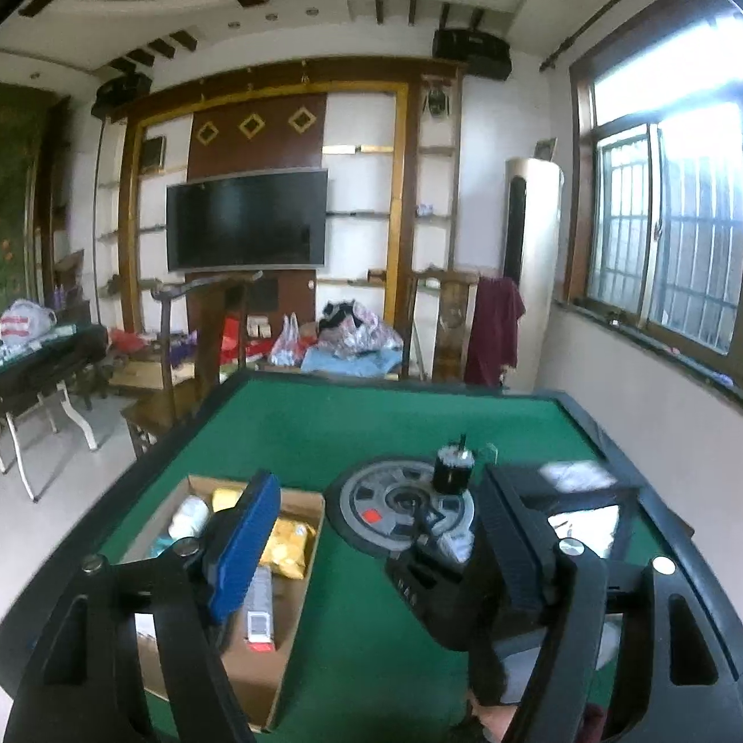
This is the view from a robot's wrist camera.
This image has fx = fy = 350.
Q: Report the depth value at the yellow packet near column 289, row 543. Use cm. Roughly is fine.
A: 34 centimetres
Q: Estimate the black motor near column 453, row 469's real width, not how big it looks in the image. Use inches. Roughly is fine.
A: 2 inches
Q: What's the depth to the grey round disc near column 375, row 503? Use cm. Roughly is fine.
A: 45 centimetres
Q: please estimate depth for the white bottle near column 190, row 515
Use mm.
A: 345 millimetres
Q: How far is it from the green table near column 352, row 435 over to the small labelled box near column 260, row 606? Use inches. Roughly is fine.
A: 15 inches
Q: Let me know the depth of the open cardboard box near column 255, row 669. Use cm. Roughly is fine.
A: 22 centimetres
